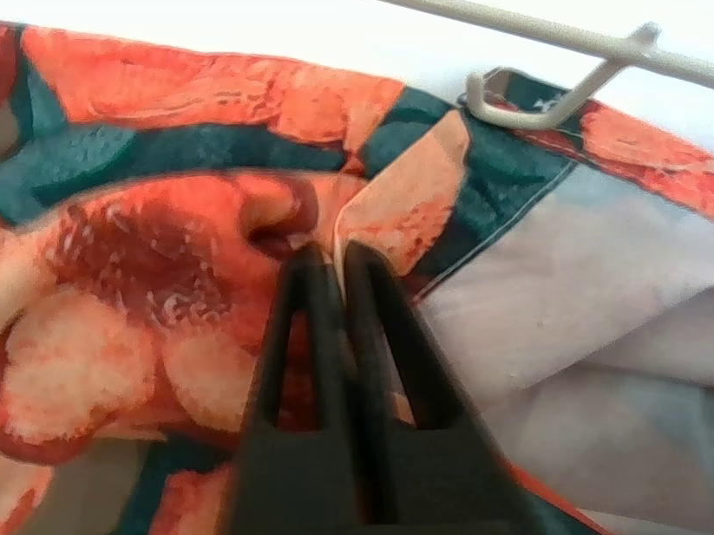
Prompt: the spot at (99,379) further than 6 cm from cam
Response: yep

Prompt: Camera distance of the shirt at (118,297) (centimeters)? Answer in a sentence.
Response: The shirt at (118,297) lies at roughly 12.0 cm from the camera.

Prompt: Given the spot at (14,266) and the spot at (411,99), return the one farther from the camera. Answer in a sentence.
Response: Between the spot at (14,266) and the spot at (411,99), the object deeper in the scene is the spot at (411,99).

Prompt: Which is nearer to us in this shot, the spot at (706,32) or the spot at (134,142)? Answer in a sentence.
Response: Checking the spot at (706,32) against the spot at (134,142), the one with less depth is the spot at (134,142).

